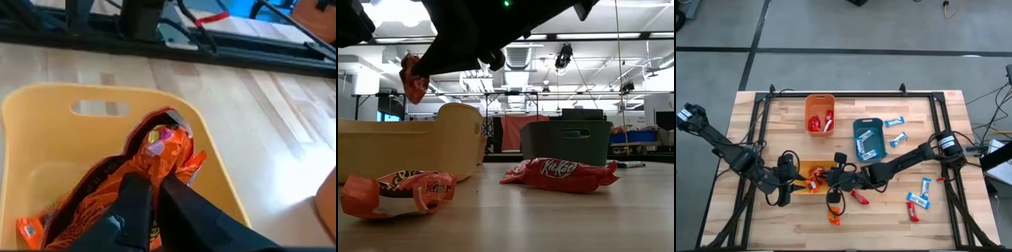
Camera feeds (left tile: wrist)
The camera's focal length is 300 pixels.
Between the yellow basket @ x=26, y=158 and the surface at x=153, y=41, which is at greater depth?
surface at x=153, y=41

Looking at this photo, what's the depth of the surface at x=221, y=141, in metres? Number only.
0.346

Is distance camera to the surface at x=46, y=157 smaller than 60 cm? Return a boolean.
true

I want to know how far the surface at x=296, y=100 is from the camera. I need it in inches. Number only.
18.2

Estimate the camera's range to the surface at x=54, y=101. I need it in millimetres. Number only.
215

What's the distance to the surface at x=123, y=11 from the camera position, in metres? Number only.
0.400

